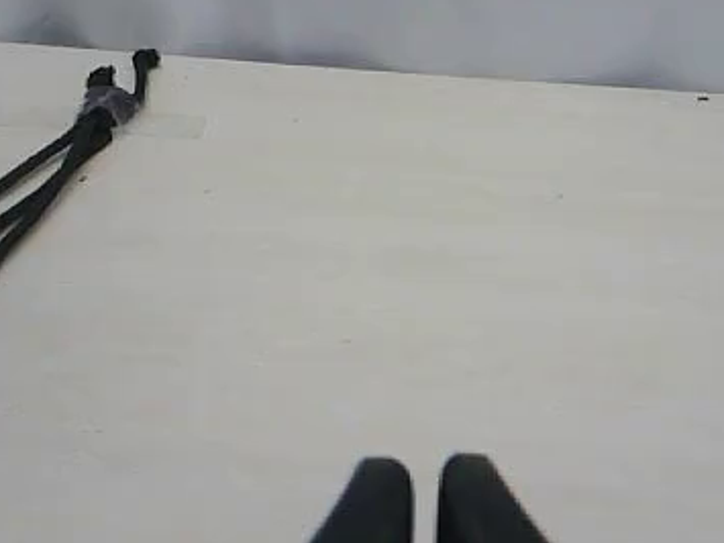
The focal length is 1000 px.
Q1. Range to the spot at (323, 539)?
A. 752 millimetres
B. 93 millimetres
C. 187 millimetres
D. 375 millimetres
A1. B

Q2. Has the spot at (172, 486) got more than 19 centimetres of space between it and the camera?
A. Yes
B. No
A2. A

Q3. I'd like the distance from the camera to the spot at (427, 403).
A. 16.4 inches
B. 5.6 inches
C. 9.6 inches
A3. A

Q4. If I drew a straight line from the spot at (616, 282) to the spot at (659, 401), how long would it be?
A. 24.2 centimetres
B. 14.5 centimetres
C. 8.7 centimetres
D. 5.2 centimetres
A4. C

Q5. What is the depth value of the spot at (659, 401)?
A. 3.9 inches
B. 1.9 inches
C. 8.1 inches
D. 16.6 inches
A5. D

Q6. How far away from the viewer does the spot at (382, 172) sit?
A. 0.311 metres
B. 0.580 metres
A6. B

